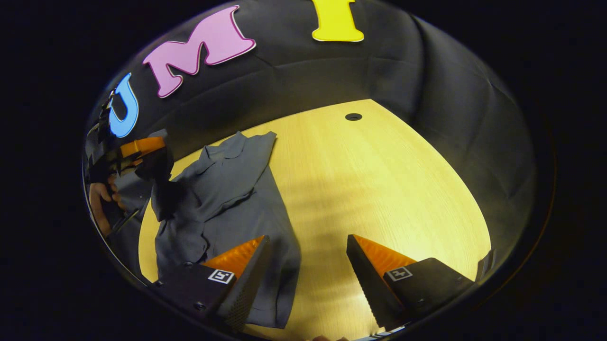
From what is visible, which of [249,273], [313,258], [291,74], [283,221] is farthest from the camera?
[291,74]

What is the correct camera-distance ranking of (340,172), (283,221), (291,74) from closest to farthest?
(283,221) → (340,172) → (291,74)

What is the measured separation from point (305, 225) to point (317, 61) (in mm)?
497

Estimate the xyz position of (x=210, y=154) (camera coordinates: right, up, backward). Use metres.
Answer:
(-0.356, 0.087, -0.491)

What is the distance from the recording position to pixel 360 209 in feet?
0.774

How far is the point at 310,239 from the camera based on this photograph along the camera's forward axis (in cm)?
22.2

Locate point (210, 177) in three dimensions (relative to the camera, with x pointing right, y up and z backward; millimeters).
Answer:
(-286, -12, -398)

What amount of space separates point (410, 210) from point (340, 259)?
0.144 meters

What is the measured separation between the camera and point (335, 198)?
26.4cm

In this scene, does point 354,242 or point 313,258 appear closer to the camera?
point 354,242

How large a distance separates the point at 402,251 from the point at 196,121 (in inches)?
27.78

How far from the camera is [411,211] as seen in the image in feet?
0.659

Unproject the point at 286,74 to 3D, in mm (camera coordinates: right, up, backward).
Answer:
(-57, 347, -370)

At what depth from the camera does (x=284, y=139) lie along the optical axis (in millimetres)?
440

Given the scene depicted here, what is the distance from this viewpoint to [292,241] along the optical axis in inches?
8.45

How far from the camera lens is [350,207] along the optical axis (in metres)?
0.244

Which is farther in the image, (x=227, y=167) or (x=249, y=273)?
(x=227, y=167)

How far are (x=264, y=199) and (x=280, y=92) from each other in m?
0.393

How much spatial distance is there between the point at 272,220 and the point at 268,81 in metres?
0.442

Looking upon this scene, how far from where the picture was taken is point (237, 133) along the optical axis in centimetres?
50.5

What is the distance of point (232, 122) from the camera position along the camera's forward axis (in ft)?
1.651

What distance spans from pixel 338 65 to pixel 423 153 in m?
0.389

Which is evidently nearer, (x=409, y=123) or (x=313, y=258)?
(x=313, y=258)
